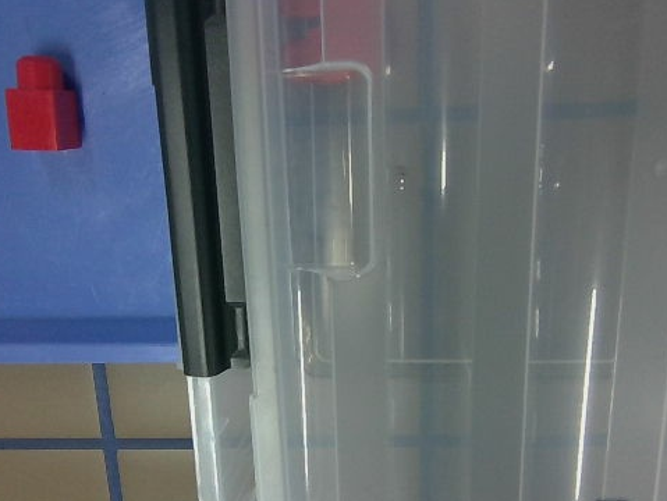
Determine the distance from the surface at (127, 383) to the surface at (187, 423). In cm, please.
I get 5.3 cm.

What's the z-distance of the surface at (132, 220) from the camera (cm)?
Roughly 44.6 cm from the viewpoint.

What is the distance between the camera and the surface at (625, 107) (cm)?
I'd estimate 41.6 cm.

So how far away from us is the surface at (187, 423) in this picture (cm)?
The depth is 48.0 cm.

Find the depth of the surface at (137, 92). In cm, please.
It's roughly 42.9 cm from the lens.

